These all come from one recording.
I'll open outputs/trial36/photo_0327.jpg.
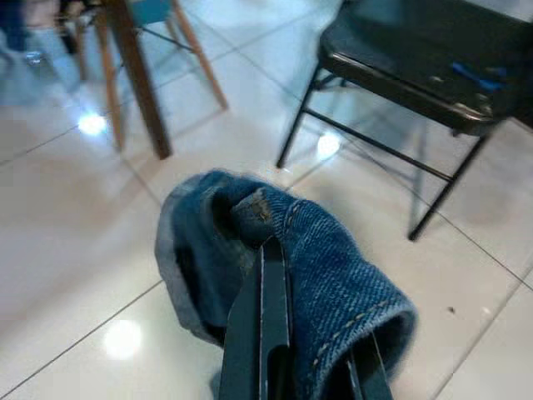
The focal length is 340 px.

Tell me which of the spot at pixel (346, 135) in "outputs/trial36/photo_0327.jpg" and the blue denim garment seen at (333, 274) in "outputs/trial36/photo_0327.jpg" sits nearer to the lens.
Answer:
the blue denim garment seen at (333, 274) in "outputs/trial36/photo_0327.jpg"
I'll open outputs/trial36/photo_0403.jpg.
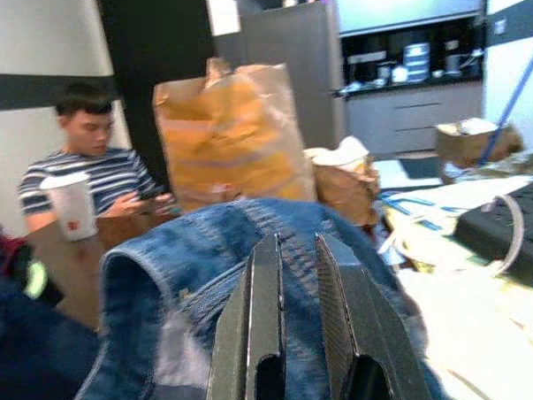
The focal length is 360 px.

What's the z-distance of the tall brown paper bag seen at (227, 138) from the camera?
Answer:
roughly 38.1 cm
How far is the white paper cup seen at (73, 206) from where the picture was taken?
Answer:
roughly 67.5 cm
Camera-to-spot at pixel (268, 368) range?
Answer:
roughly 6.6 cm
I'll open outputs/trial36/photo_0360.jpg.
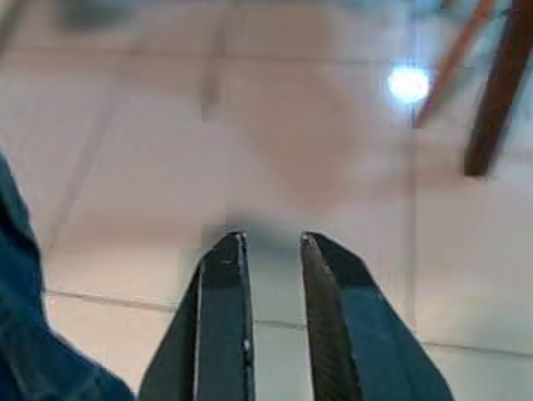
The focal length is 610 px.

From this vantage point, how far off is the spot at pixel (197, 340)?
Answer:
roughly 7.8 cm
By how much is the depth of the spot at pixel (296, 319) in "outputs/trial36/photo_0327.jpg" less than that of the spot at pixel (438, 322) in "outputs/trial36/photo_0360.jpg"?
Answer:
75.3 cm
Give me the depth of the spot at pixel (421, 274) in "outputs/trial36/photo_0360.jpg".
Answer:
roughly 86.2 cm
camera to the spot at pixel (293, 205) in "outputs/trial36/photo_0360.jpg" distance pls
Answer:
roughly 93.4 cm
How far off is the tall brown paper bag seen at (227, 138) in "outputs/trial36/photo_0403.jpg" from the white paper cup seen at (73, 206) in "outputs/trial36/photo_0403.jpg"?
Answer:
roughly 44.7 cm
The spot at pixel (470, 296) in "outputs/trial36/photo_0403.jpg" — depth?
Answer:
roughly 27.2 cm
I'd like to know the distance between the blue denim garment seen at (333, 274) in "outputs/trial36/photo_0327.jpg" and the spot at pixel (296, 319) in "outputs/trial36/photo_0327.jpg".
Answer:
roughly 1.3 cm
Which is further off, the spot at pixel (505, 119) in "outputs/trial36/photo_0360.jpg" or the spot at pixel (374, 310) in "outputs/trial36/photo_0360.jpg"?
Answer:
the spot at pixel (505, 119) in "outputs/trial36/photo_0360.jpg"
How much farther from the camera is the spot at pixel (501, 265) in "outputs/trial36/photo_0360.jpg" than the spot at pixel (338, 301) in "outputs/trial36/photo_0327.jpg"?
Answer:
79.3 cm
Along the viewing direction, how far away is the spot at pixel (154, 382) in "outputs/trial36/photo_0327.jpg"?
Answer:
roughly 68.4 cm
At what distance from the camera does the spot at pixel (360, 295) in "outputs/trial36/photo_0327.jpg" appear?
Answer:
roughly 7.0 cm
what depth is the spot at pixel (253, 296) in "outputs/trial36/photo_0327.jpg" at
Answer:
roughly 7.9 cm
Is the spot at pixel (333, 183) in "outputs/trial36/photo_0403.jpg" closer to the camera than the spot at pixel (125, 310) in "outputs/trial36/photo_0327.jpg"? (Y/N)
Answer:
Y
